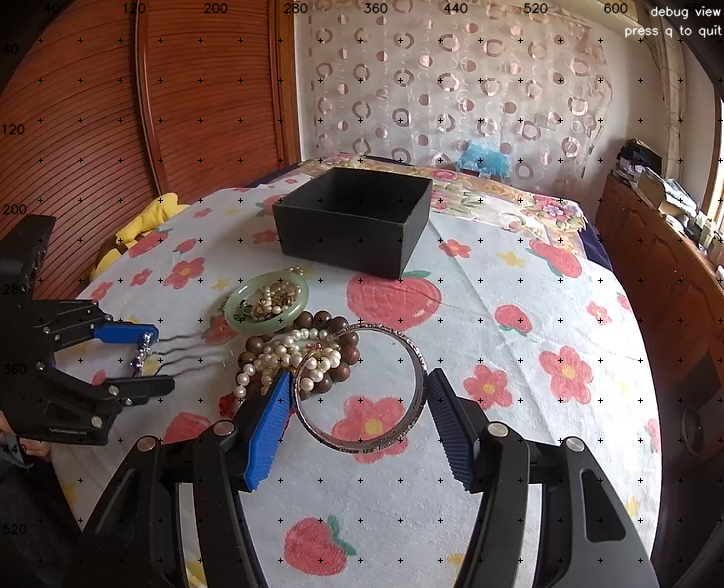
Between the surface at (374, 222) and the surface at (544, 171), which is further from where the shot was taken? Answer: the surface at (544, 171)
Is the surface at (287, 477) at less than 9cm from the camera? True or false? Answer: false
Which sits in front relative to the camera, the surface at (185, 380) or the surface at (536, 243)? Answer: the surface at (185, 380)
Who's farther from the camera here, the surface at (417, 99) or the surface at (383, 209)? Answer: the surface at (417, 99)
